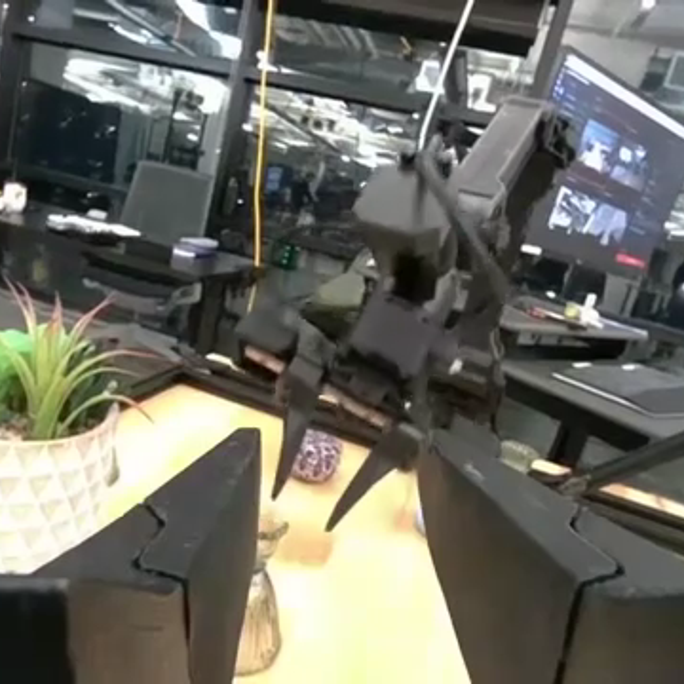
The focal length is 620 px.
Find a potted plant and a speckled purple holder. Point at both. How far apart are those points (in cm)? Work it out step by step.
Potted plant: at (2, 474), depth ~ 34.1 cm
Speckled purple holder: at (320, 455), depth ~ 66.0 cm
Gap in the image plane ~ 20.1 cm
Depth gap = 66.0 - 34.1 = 31.9 cm
Straight-line distance = sqrt(gap in the image plane**2 + depth gap**2) = sqrt(20.1**2 + 31.9**2) = 37.7 cm
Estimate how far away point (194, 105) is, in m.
3.69
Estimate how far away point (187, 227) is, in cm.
340.3
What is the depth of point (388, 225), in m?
0.34
